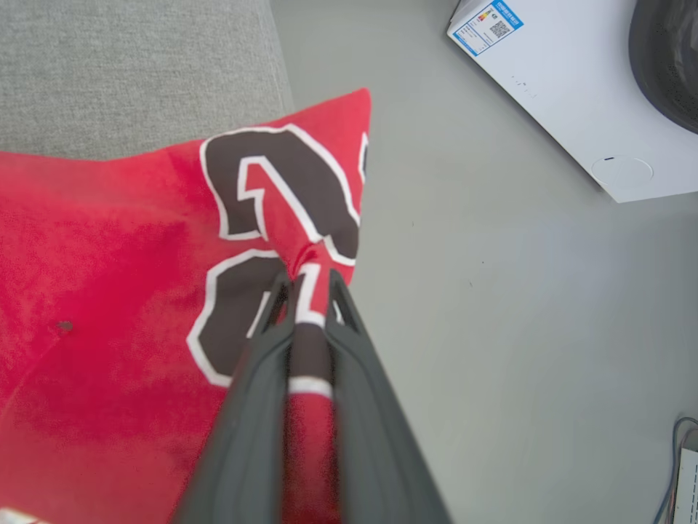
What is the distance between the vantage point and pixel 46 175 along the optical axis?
13.3 centimetres

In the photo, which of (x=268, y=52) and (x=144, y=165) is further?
(x=268, y=52)

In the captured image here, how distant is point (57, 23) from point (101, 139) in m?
0.055

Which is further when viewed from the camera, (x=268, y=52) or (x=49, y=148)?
(x=268, y=52)

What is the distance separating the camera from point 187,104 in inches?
6.59

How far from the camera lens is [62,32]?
0.138m

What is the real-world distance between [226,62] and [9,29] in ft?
0.312

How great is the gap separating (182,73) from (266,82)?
0.154 ft

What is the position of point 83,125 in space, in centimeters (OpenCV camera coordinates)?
(-11.6, -6.0, 14.1)

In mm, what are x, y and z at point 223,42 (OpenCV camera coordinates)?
(-67, -118, 182)

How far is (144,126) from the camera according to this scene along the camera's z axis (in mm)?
155

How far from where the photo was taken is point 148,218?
5.98 inches

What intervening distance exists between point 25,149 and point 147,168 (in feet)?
0.157

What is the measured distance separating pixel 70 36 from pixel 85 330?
0.131 m

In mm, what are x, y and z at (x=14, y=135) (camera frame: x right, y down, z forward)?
(-136, -52, 126)

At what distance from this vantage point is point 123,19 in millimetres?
153

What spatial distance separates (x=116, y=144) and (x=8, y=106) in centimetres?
4.3

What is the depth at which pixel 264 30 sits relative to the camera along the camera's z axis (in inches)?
7.94

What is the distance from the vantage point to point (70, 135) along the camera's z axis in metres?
0.138

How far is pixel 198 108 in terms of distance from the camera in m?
0.170
